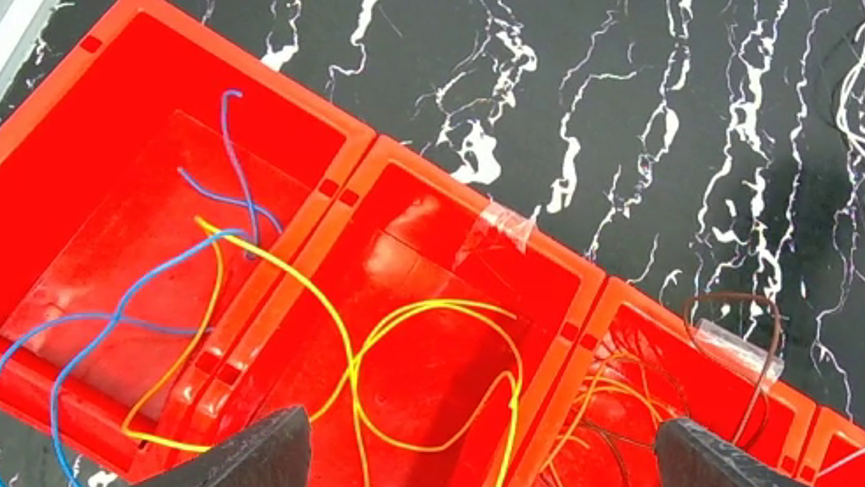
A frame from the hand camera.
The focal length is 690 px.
1. Question for the scene: gripper goes 8.4 centimeters ahead in its facing direction — is the red plastic bin at pixel (74, 201) still beyond it?
Yes.
2. In the left-right direction, how far is the red plastic bin at pixel (74, 201) from the fingers?
Left: 19.7 centimeters.
